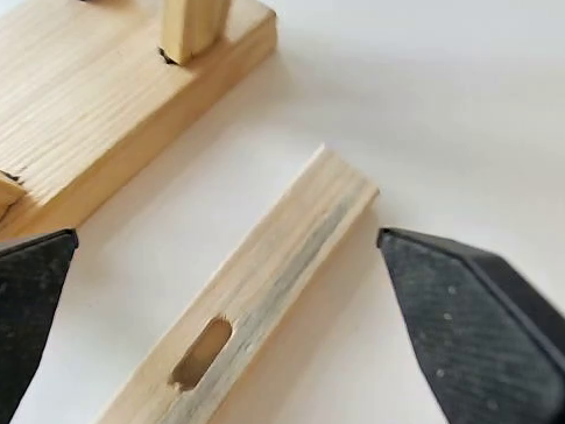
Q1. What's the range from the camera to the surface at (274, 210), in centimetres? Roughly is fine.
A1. 16 cm

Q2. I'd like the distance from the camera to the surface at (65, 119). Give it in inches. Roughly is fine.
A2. 6 in

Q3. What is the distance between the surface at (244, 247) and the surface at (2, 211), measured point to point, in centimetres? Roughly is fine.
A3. 10 cm

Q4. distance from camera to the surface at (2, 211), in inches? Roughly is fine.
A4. 5 in

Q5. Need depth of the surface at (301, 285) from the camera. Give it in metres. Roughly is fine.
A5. 0.15 m

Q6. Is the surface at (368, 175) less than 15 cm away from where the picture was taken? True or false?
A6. false

